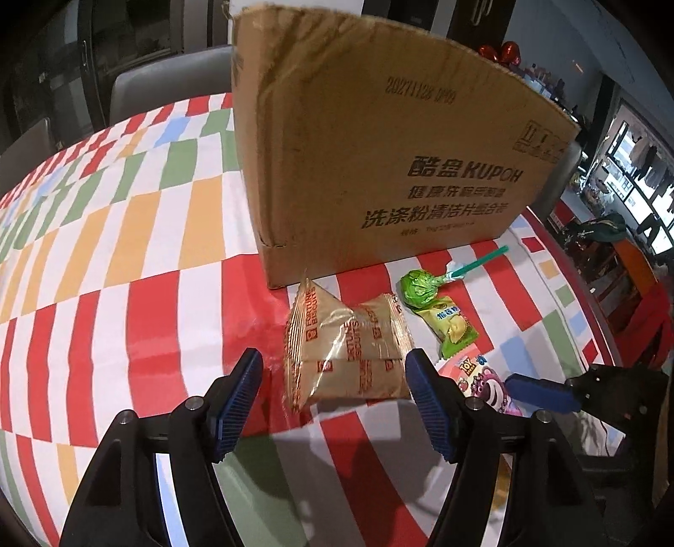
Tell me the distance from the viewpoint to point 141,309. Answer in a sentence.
The estimated depth of point 141,309 from the camera is 0.140 m.

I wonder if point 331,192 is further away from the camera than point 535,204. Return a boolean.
false

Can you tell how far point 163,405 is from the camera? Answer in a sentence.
The z-distance from the camera to point 163,405 is 0.113 m.

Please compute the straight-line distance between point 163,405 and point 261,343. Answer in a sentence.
The segment joining point 163,405 and point 261,343 has a length of 0.073 m.

